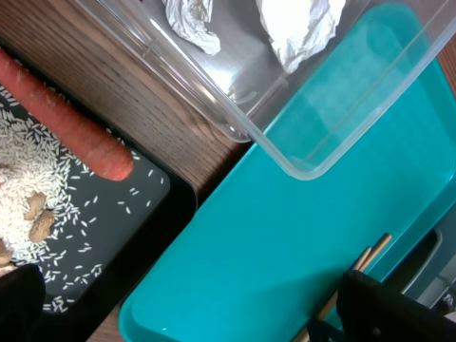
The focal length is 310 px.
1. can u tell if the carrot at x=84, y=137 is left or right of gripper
Left, that's it.
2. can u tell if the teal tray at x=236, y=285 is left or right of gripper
Right, that's it.
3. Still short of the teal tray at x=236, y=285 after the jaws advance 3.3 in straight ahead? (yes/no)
Yes.
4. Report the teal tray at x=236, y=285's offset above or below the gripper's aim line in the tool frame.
Go 19.0 cm down.
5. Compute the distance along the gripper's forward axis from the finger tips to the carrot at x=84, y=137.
The carrot at x=84, y=137 is 12.9 cm ahead.
